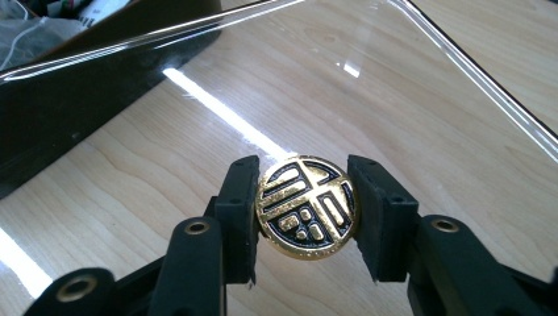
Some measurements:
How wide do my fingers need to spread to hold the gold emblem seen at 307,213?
0.030 m

